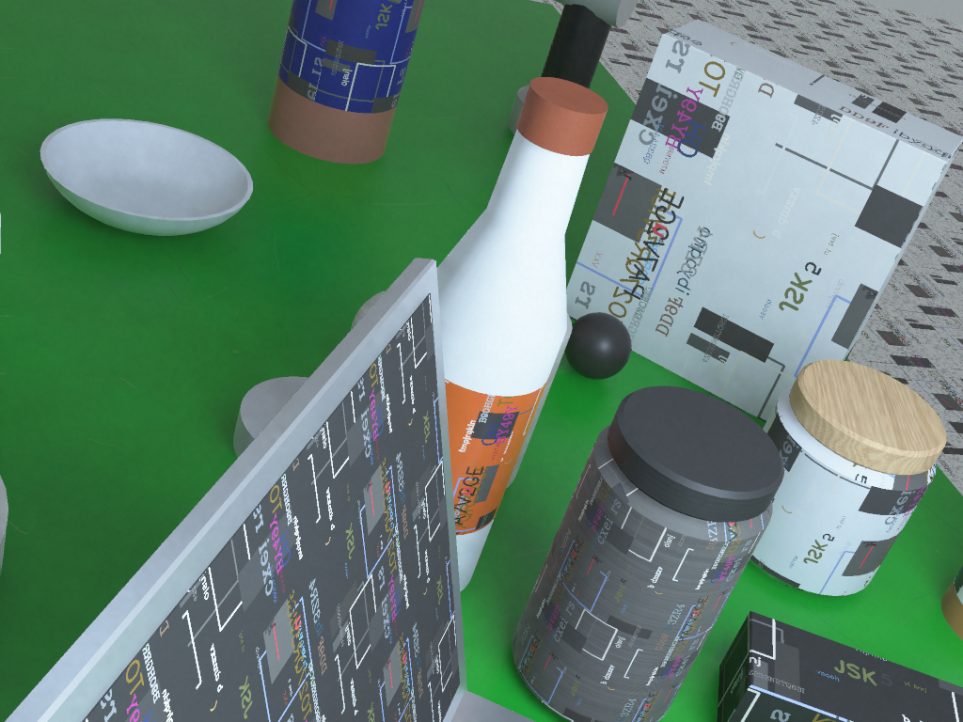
If I'm looking through this camera, how far away is the box @ (752, 215)?
A: 0.730 meters
B: 0.072 meters
C: 0.156 meters
D: 0.337 meters

A: 0.730 meters

Nearer to camera: the jar @ (844, 475), or the point at (351, 347)?
A: the jar @ (844, 475)
B: the point at (351, 347)

B: the point at (351, 347)

Is the distance from the camera to the bottle @ (511, 302) smaller than the distance from the camera to the point at (839, 636)?
A: Yes
B: No

A: Yes

For the point at (790, 611) and the point at (388, 256), which is farther from the camera?
A: the point at (388, 256)
B: the point at (790, 611)

A: the point at (388, 256)

Which one's further back, the point at (779, 651) or the point at (207, 552)?
A: the point at (779, 651)
B: the point at (207, 552)

A: the point at (779, 651)

At what distance from the camera does the point at (418, 717) appear?
A: 0.452 meters
B: 0.258 meters

A: 0.452 meters

Find the distance between the box @ (752, 215) and the bottle @ (511, 302).
A: 0.291 meters
B: 0.542 meters
C: 1.007 meters
D: 0.157 meters

A: 0.291 meters

